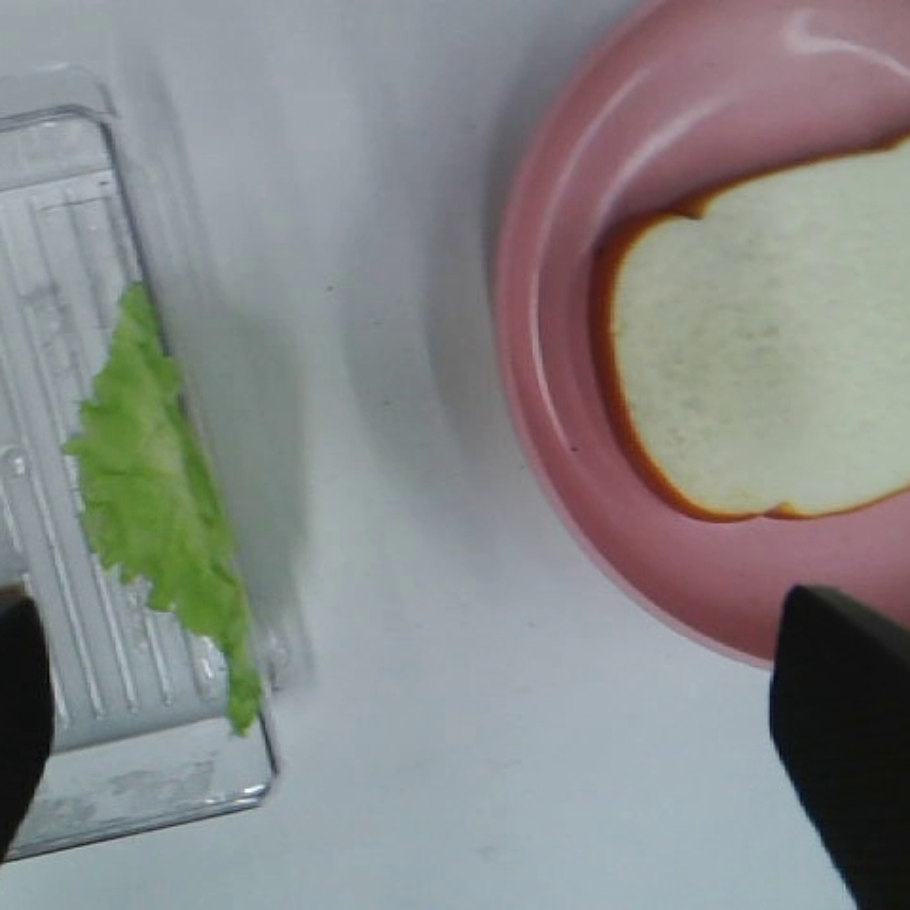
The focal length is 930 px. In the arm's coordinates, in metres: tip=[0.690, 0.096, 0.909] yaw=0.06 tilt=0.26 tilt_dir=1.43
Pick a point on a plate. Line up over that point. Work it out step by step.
Plate: at (708, 93)
Where the gripper would land: (371, 451)
Error right in the picture ≈ 0.101 m
Error up in the picture ≈ 0.111 m
Picture right, in the arm's axes = (cos(yaw), sin(yaw)) = (cos(0.06), sin(0.06)) = (0.998, 0.060)
Picture up, in the arm's axes = (-sin(yaw), cos(yaw)) = (-0.060, 0.998)
Move = error right × picture right + error up × picture up = 0.101 × (0.998, 0.060) + 0.111 × (-0.060, 0.998) = (0.094, 0.117) m
Target = tip + move = (0.690, 0.096) + (0.094, 0.117) = (0.784, 0.213) m
Distance to move = √(0.094² + 0.117²) = 0.150 m
Lined up already (within 0.02 m)? 0.150 ≥ 0.02, so no
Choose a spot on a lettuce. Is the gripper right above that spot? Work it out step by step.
Lettuce: at (156, 522)
Where the gripper would land: (371, 451)
Error right in the picture ≈ -0.064 m
Error up in the picture ≈ -0.019 m
Picture right, in the arm's axes = (cos(yaw), sin(yaw)) = (cos(0.06), sin(0.06)) = (0.998, 0.060)
Picture up, in the arm's axes = (-sin(yaw), cos(yaw)) = (-0.060, 0.998)
Move = error right × picture right + error up × picture up = -0.064 × (0.998, 0.060) + (-0.019) × (-0.060, 0.998) = (-0.063, -0.023) m
Target = tip + move = (0.690, 0.096) + (-0.063, -0.023) = (0.627, 0.073) m
Distance to move = √((-0.063)² + (-0.023)²) = 0.067 m
Lined up (within 0.02 m)? 0.067 ≥ 0.02, so no
